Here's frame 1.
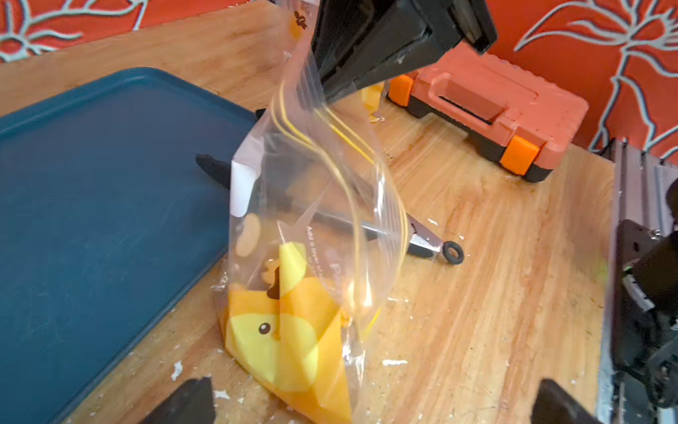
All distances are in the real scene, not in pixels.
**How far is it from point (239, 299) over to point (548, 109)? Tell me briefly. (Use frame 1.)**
The estimated distance from point (548, 109) to point (239, 299) is 443 millimetres.

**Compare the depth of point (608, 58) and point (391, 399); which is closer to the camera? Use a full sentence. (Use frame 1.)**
Of the two, point (608, 58) and point (391, 399), the one nearest the camera is point (391, 399).

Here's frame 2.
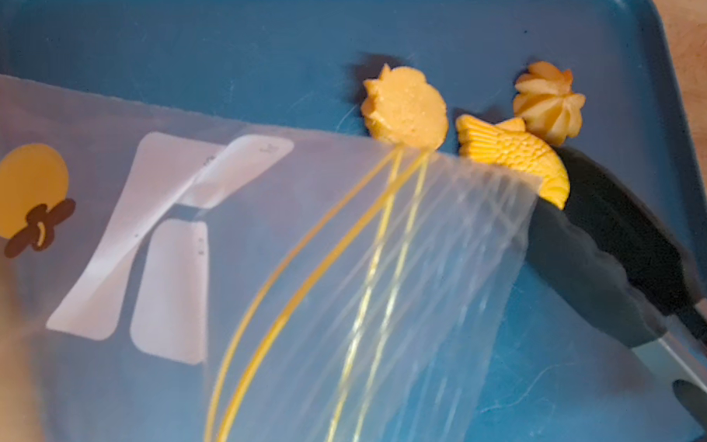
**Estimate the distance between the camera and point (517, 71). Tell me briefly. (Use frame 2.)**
The distance from the camera to point (517, 71) is 327 millimetres.

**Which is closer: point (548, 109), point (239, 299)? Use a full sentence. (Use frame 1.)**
Looking at point (548, 109) and point (239, 299), what sits nearer the lens is point (239, 299).

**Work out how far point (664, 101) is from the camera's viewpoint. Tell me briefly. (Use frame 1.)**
The camera depth at point (664, 101) is 455 millimetres.

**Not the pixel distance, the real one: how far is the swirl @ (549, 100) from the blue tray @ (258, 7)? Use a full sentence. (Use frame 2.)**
The Euclidean distance from the swirl @ (549, 100) to the blue tray @ (258, 7) measures 159 millimetres.

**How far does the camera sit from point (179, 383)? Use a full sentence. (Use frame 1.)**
From where the picture was taken, point (179, 383) is about 235 millimetres away.

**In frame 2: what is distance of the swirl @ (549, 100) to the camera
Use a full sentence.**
Seen from the camera, the swirl @ (549, 100) lies at a depth of 313 millimetres.

